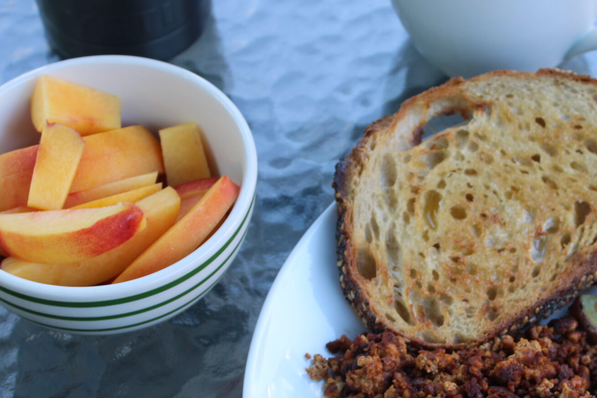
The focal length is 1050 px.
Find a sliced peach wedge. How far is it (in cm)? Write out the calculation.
Location: (106, 259)
Opposite edges: (18, 276), (179, 211)
Apparent span = sqrt((179 - 18)**2 + (276 - 211)**2) = 174 px
Physical span ~ 5.7 cm
Depth = focal length * physical span / apparent span = 1050 * 5.7 / 174 = 34.4 cm
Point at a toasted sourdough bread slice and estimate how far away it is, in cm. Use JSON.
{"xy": [501, 201], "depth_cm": 39.1}
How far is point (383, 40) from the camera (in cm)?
49.1
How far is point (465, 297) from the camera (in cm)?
37.8
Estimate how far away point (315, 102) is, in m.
0.47
